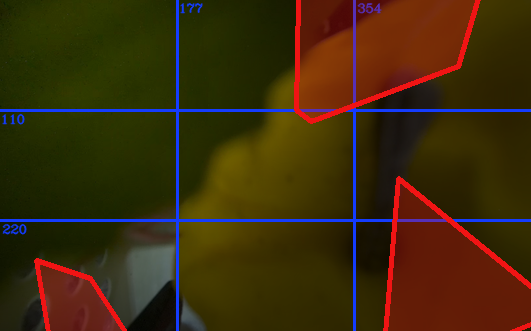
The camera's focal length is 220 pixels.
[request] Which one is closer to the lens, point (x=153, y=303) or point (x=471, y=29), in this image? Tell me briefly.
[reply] That would be point (x=471, y=29).
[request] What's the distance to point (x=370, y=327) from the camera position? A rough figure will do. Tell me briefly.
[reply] Maybe 6 cm.
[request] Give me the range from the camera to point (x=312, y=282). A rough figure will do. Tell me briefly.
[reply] Estimated at 6 cm.
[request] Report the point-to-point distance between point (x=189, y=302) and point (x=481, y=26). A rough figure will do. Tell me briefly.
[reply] The distance is about 10 cm.
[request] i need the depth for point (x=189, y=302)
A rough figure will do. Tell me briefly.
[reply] Maybe 6 cm.
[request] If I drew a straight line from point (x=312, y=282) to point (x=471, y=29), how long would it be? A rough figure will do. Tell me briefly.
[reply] Close to 7 cm.
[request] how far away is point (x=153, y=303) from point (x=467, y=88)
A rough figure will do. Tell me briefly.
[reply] Estimated: 11 cm.
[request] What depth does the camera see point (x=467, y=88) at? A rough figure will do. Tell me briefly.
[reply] Approximately 6 cm.
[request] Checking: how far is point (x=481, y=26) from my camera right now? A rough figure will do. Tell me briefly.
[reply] It's about 5 cm away.
